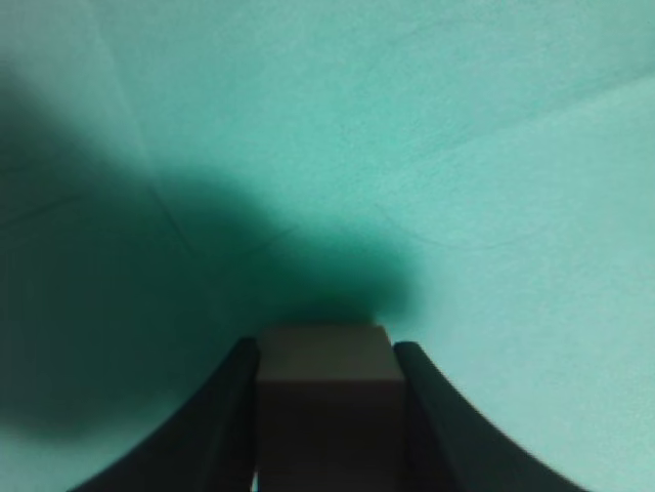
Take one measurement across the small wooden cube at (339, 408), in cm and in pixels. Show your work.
Real size ~ 3.0 cm
Endpoints: (257, 408), (403, 408)
Size in the image = 403 - 257 = 146 px
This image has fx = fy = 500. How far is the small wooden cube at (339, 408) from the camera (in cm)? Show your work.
Depth = focal length * real size / size in the image = 500 * 3.0 / 146 = 10.3 cm
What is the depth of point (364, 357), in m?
0.114
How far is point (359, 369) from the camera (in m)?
0.107
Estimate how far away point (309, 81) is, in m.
0.128
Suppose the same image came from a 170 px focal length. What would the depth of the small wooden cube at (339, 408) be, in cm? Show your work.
Depth = focal length * real size / size in the image = 170 * 3.0 / 146 = 3.5 cm
